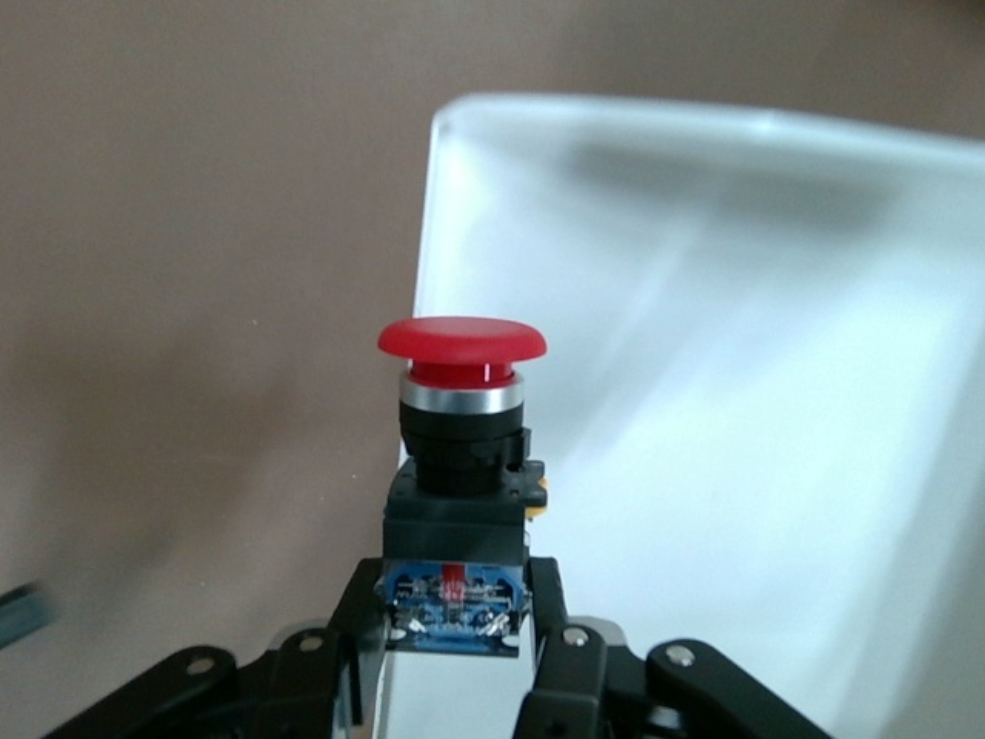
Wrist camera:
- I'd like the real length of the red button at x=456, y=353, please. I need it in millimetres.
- 37 mm
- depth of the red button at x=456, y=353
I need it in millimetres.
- 132 mm
